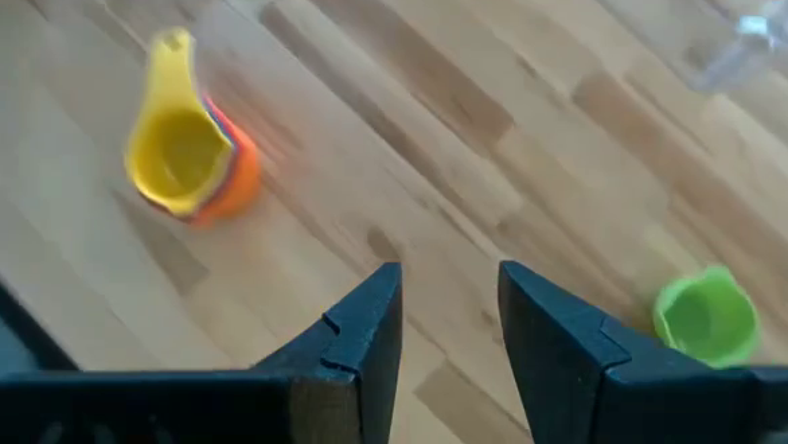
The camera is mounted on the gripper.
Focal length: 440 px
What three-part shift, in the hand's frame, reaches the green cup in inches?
Right: 8.6 inches, then down: 5.9 inches, then forward: 7.6 inches

